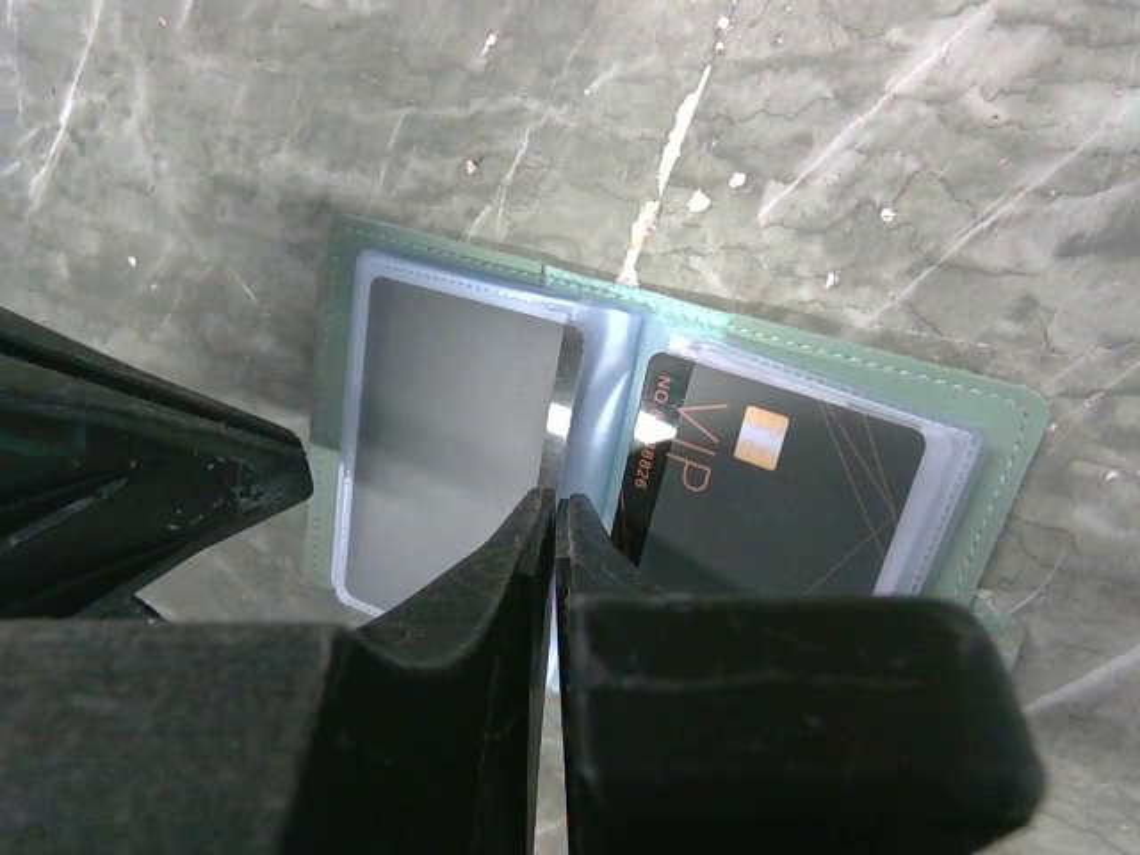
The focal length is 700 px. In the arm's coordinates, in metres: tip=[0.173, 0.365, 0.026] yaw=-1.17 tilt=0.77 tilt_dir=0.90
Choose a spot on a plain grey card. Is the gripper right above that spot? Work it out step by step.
Plain grey card: at (456, 382)
Spot straight below the gripper: (592, 485)
Error right in the picture: about -0.037 m
Error up in the picture: about 0.021 m
Picture right, in the arm's axes = (cos(yaw), sin(yaw)) = (cos(-1.17), sin(-1.17)) = (0.390, -0.921)
Picture up, in the arm's axes = (-sin(yaw), cos(yaw)) = (0.921, 0.390)
Move = error right * picture right + error up * picture up = -0.037 * (0.390, -0.921) + 0.021 * (0.921, 0.390) = (0.005, 0.042) m
Goal = tip + move = (0.173, 0.365) + (0.005, 0.042) = (0.178, 0.407) m
Distance to move = sqrt(0.005^2 + 0.042^2) = 0.042 m
Lined up (within 0.02 m)? 0.042 >= 0.02, so no
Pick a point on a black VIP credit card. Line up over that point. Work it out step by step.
Black VIP credit card: at (761, 488)
Spot straight below the gripper: (592, 485)
Error right in the picture: about 0.039 m
Error up in the picture: about 0.004 m
Picture right, in the arm's axes = (cos(yaw), sin(yaw)) = (cos(-1.17), sin(-1.17)) = (0.390, -0.921)
Picture up, in the arm's axes = (-sin(yaw), cos(yaw)) = (0.921, 0.390)
Move = error right * picture right + error up * picture up = 0.039 * (0.390, -0.921) + 0.004 * (0.921, 0.390) = (0.019, -0.034) m
Goal = tip + move = (0.173, 0.365) + (0.019, -0.034) = (0.192, 0.331) m
Distance to move = sqrt(0.019^2 + (-0.034)^2) = 0.039 m
Already lined up (within 0.02 m)? 0.039 >= 0.02, so no
